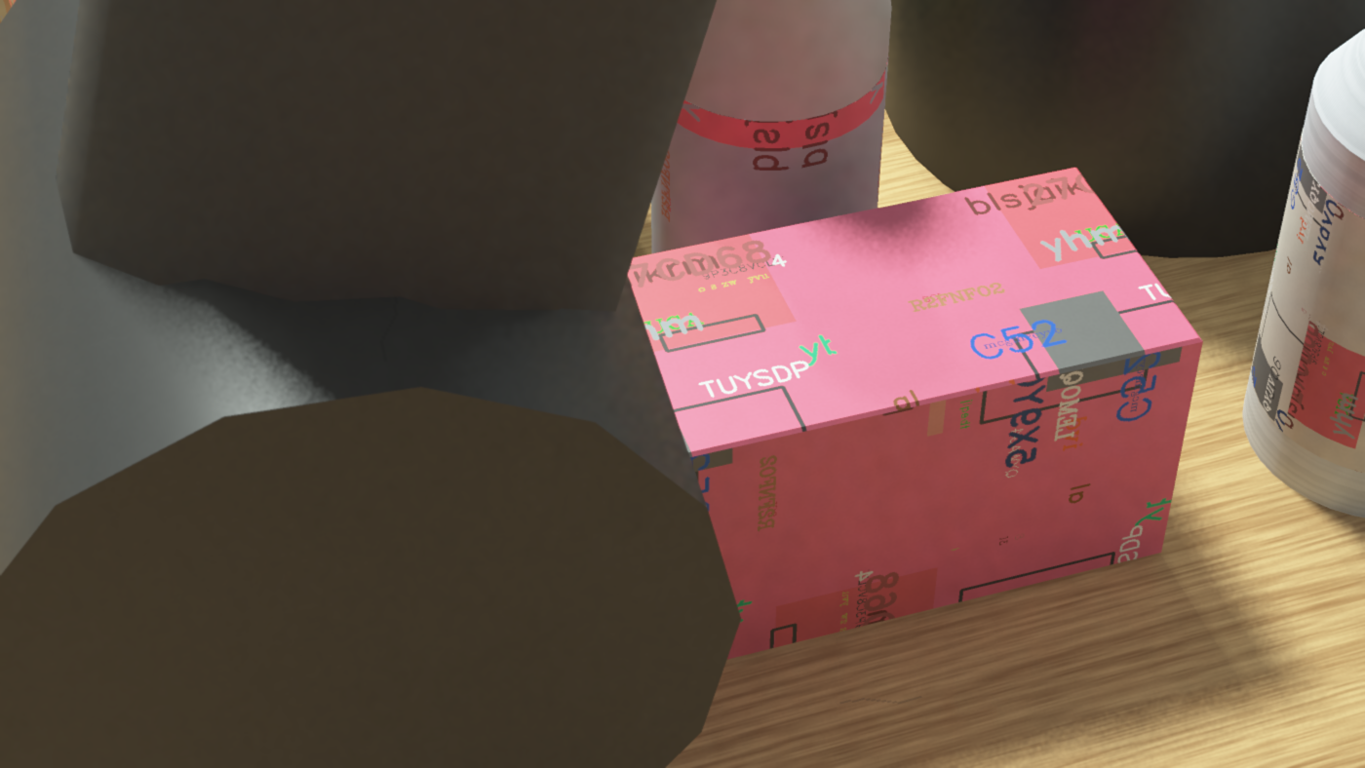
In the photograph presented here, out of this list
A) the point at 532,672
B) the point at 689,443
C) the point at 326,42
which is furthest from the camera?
the point at 689,443

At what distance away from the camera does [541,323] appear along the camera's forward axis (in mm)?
316

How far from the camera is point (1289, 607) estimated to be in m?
0.581

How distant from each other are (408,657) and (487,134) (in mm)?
77

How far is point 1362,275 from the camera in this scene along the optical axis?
55.9 centimetres

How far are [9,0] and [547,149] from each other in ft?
0.868

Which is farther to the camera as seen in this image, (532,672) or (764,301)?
(764,301)

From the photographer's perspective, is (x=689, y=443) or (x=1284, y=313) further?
(x=1284, y=313)

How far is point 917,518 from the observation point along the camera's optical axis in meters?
0.556

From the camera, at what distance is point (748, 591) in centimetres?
55.4

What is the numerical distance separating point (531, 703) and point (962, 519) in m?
0.240

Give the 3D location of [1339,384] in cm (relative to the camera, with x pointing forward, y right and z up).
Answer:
(58.1, 15.9, 0.0)

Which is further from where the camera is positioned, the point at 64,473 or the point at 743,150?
the point at 743,150

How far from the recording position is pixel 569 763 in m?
0.349

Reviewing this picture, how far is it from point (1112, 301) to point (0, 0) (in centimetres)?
26.0

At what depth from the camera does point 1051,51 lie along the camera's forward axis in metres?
0.644

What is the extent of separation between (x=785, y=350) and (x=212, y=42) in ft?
0.882

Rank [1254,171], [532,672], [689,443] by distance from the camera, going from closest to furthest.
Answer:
1. [532,672]
2. [689,443]
3. [1254,171]

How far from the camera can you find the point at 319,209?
0.296 m

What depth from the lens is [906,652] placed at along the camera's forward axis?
0.571 meters

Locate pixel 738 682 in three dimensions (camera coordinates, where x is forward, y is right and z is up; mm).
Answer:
(564, 13, -70)

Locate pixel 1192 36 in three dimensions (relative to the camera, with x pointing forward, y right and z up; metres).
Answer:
(0.627, 0.133, 0.091)

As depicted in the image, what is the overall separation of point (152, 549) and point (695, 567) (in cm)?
7.3
